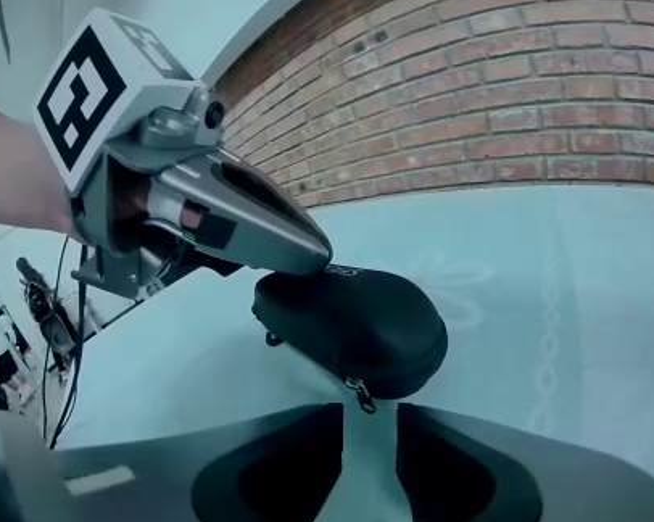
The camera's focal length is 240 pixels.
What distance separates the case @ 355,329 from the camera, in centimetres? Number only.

11.6

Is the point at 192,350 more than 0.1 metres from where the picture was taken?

yep

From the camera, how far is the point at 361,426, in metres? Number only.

0.111

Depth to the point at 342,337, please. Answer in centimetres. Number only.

11.7

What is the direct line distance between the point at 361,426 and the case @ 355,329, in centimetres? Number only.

5.4

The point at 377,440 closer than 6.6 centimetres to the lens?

nope

